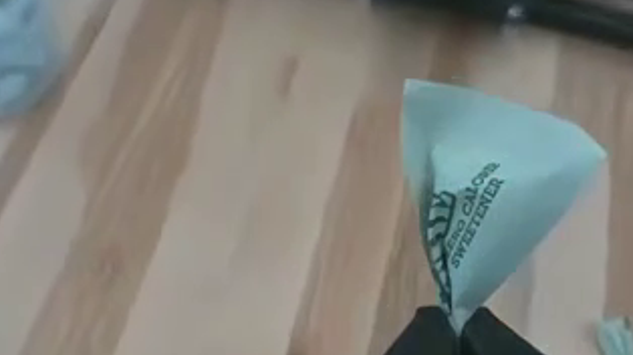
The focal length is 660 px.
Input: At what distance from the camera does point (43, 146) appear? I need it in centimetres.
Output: about 41.3 cm
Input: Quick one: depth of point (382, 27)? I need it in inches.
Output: about 18.5 in
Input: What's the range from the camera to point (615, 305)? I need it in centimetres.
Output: about 36.9 cm
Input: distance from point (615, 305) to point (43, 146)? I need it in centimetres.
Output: about 35.6 cm
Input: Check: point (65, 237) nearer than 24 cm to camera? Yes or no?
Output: no
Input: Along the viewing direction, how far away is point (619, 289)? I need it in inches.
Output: about 14.7 in
